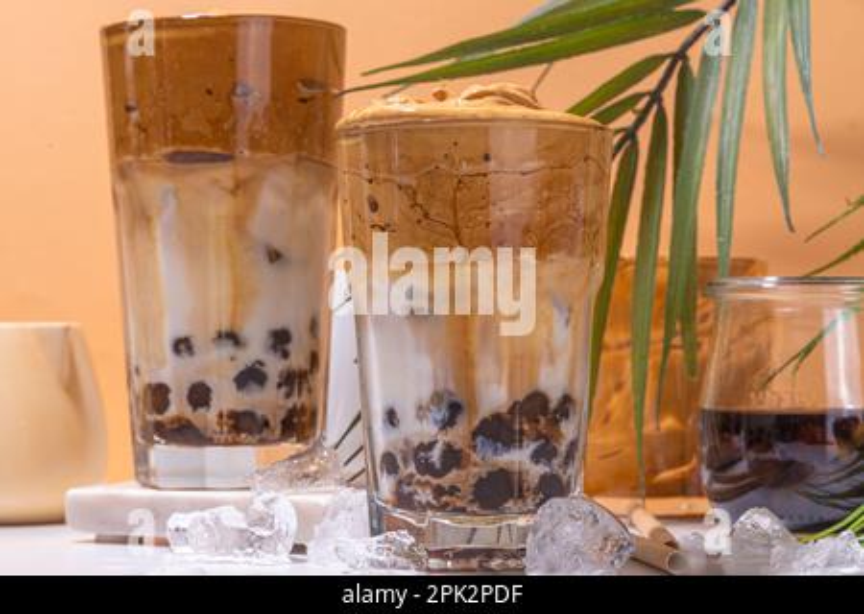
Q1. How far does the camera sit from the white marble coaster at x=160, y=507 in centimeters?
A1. 82.5 cm

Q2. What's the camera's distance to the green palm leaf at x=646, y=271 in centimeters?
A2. 87.6 cm

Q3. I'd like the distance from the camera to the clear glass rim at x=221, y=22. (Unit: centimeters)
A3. 80.8 cm

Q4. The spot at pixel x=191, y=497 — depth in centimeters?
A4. 82.3 cm

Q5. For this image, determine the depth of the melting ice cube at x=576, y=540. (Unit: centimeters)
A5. 72.2 cm

